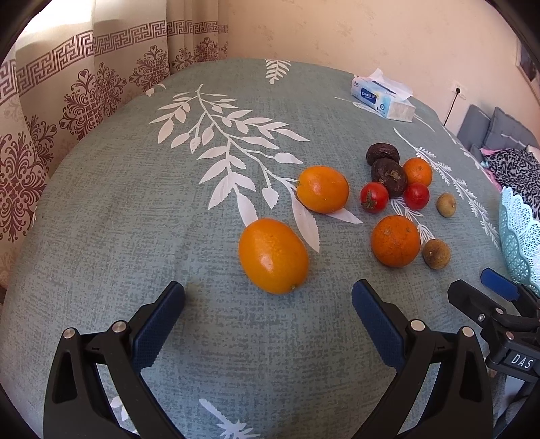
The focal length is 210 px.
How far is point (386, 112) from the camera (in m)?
0.310
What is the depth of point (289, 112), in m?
0.271
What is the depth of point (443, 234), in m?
0.163
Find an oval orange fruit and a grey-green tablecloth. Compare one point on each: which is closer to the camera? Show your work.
Oval orange fruit: at (273, 256), depth: about 10.3 cm
Grey-green tablecloth: at (135, 209), depth: about 14.7 cm
Compare the depths: 10.3 < 14.7
Closer: oval orange fruit
